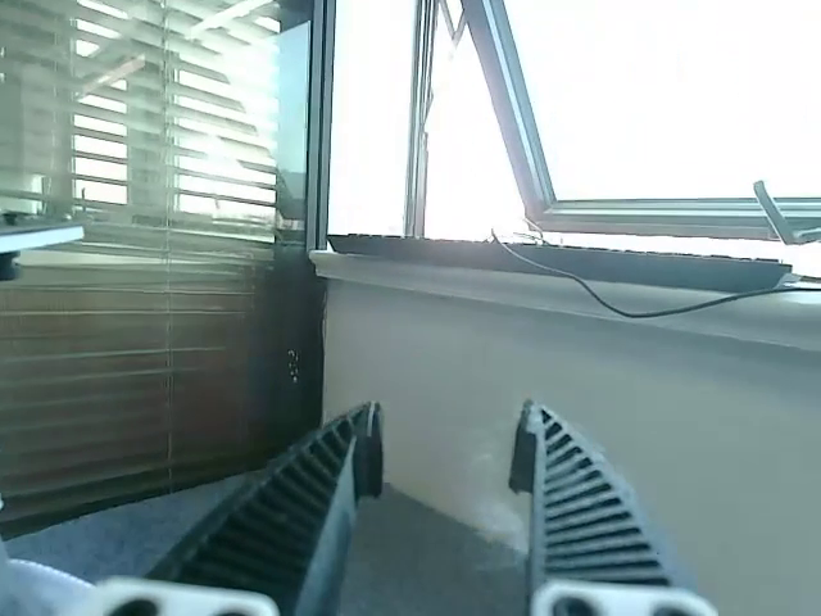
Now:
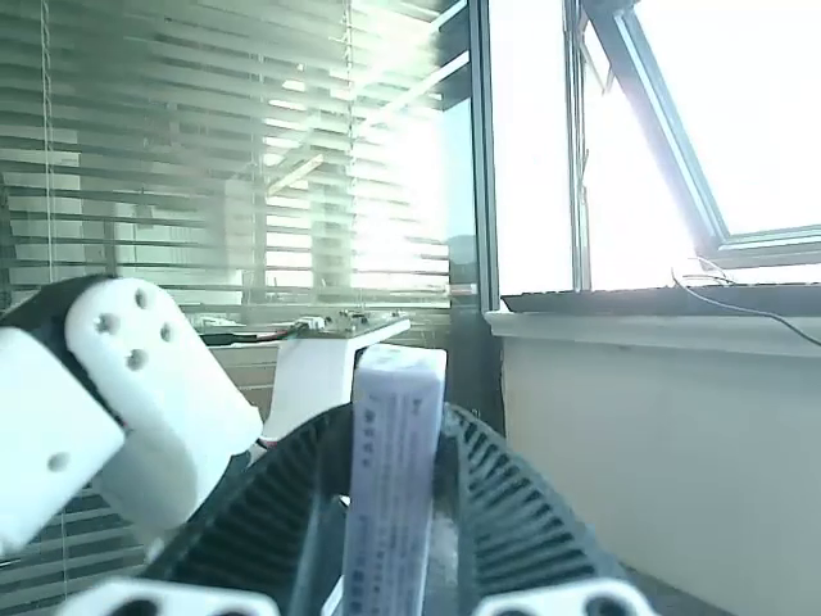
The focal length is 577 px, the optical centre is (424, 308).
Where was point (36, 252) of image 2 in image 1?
out of view
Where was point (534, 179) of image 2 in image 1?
[376, 116]
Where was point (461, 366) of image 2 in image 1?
[281, 306]
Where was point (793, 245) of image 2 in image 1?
[610, 216]
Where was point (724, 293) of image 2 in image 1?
[537, 252]
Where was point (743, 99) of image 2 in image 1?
[580, 68]
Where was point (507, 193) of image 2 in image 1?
[346, 126]
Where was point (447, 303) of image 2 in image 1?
[271, 237]
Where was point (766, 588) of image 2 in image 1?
hidden
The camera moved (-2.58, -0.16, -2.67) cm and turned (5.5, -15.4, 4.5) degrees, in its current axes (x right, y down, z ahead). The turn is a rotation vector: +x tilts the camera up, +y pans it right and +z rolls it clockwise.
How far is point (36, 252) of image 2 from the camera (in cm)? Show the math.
In image 1: out of view, so can't triangulate
Depth by eye ~ 56.7 cm
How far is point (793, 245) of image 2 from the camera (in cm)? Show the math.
In image 1: (610, 216)
Lens distortion: small
Corrected for the turn = (610, 216) rotated by (-5.5, 15.4, -4.5) degrees = (791, 241)
Disparity in y = 241 - 245 = -4 px, too small to triangulate
Depth by eye ~ 86.7 cm
